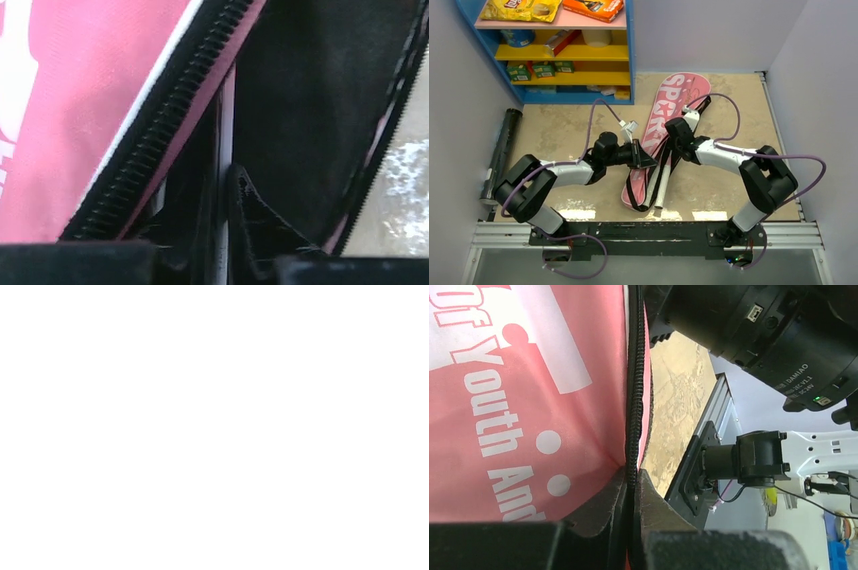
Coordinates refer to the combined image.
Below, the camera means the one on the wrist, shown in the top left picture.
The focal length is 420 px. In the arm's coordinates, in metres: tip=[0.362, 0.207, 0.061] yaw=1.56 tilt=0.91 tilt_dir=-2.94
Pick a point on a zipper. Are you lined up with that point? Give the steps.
Zipper: at (195, 75)
Spot straight below the gripper: (248, 163)
Error right in the picture ≈ 0.007 m (measured parallel to the ground, though from here the point appears left of the landing spot)
Error up in the picture ≈ 0.029 m
Picture right, in the arm's axes = (cos(yaw), sin(yaw)) = (cos(1.56), sin(1.56)) = (0.011, 1.000)
Picture up, in the arm's axes = (-sin(yaw), cos(yaw)) = (-1.000, 0.011)
Move = error right × picture right + error up × picture up = 0.007 × (0.011, 1.000) + 0.029 × (-1.000, 0.011) = (-0.029, 0.007) m
Goal = tip + move = (0.362, 0.207) + (-0.029, 0.007) = (0.333, 0.214) m
Distance to move = √((-0.029)² + 0.007²) = 0.030 m
Lined up (within 0.02 m)? 0.030 ≥ 0.02, so no
